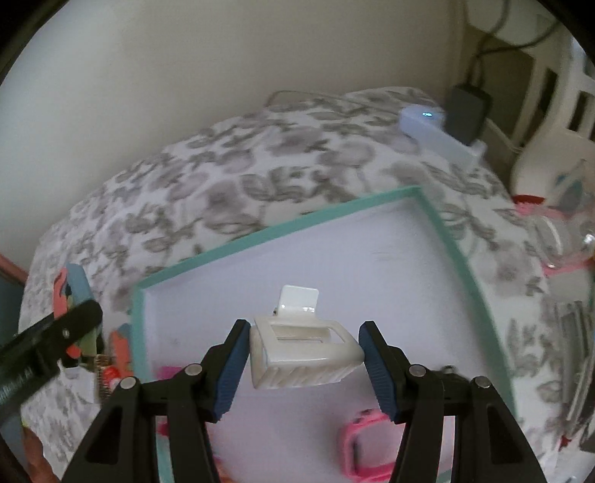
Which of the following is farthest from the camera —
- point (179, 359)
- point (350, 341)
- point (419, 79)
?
point (419, 79)

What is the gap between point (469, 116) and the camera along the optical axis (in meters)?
0.175

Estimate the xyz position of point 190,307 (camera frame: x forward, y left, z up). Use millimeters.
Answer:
(204, 104, -62)

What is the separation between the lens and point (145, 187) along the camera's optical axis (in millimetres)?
338

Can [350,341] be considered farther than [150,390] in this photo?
Yes

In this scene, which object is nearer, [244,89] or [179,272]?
[179,272]

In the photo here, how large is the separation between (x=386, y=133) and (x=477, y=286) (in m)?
0.225

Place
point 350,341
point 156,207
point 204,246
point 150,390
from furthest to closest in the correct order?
point 156,207 → point 204,246 → point 350,341 → point 150,390

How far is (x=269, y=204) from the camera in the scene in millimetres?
247

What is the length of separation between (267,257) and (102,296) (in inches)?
10.37

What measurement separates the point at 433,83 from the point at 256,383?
1.823ft

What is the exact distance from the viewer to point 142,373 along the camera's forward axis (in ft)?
0.524

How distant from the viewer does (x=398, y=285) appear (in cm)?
17.5

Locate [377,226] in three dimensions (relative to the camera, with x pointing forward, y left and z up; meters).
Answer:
(0.205, -0.072, 0.015)

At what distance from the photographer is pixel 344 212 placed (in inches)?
7.78

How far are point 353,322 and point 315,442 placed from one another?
0.101m

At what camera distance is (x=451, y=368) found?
0.128m

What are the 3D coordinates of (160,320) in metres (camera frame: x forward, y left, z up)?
(0.204, 0.143, -0.079)

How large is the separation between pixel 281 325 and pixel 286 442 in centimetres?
11.2

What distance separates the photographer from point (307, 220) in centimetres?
19.6

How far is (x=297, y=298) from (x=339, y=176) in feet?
0.545

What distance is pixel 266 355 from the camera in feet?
0.281

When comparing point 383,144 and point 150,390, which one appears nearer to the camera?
point 150,390
